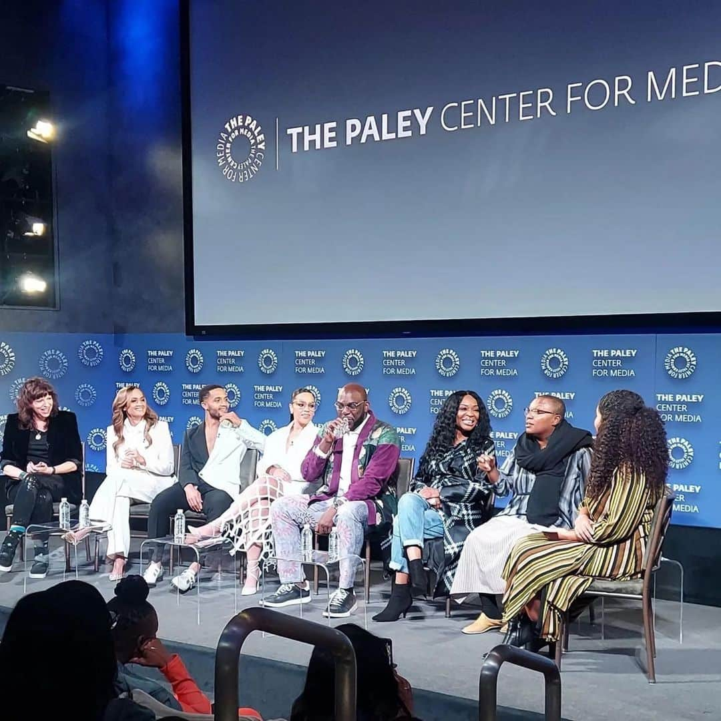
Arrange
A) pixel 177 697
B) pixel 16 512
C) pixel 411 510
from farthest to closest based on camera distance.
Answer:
1. pixel 16 512
2. pixel 411 510
3. pixel 177 697

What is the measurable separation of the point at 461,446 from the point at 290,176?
252cm

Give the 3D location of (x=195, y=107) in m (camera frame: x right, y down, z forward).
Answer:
(-1.17, -1.80, 7.34)

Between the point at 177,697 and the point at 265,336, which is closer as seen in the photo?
the point at 177,697

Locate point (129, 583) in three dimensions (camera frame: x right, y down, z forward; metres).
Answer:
(-0.66, 0.63, 2.93)

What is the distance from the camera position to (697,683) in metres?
4.06

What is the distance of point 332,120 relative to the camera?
21.8 ft

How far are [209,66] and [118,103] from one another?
0.98 m

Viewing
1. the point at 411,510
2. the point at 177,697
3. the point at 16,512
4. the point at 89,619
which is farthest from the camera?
the point at 16,512

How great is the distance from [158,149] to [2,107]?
1110mm

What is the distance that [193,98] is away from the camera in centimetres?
735

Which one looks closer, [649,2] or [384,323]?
[649,2]

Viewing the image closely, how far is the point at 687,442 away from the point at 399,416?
1807 millimetres

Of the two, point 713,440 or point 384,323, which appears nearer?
point 713,440

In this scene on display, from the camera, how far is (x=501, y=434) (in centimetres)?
603

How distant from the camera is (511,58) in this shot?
588 cm

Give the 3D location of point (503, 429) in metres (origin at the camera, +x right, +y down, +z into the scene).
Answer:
(0.83, 0.40, 6.02)

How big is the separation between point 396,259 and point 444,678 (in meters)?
3.00

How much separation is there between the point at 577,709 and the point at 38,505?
11.9 feet

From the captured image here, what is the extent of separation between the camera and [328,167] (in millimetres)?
6680

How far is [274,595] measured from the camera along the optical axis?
532 cm

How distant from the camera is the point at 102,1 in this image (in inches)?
310

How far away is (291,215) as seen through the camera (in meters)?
6.87
